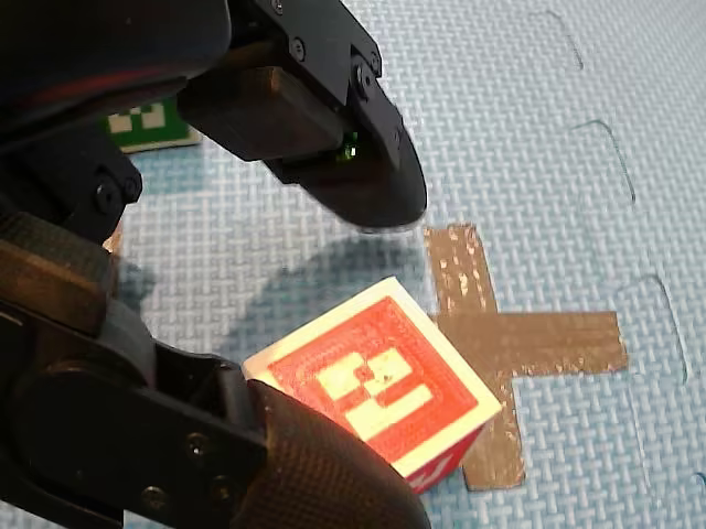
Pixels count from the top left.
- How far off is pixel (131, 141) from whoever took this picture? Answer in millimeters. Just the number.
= 191
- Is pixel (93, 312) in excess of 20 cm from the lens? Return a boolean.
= False
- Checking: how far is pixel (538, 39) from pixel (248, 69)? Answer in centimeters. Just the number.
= 15.7
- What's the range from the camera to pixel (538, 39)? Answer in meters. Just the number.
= 0.233
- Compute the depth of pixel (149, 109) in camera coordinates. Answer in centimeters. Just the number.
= 18.2
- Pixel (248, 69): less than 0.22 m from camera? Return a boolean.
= True
